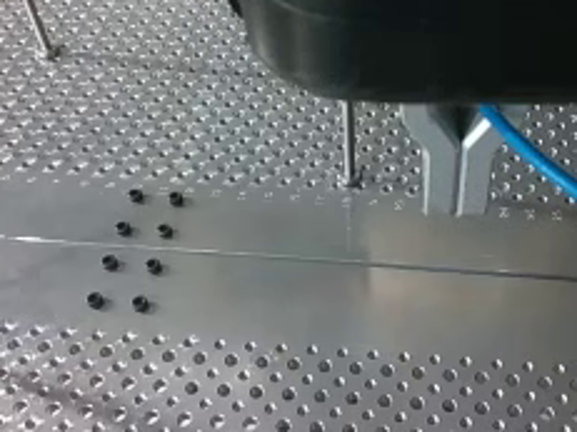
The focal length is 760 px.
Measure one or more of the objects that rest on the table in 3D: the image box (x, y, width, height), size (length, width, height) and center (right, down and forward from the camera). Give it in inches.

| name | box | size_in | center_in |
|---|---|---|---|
| metal post | [340, 100, 20, 87] | [1.0, 0.5, 2.4] | [1.9, -2.0, 22.6] |

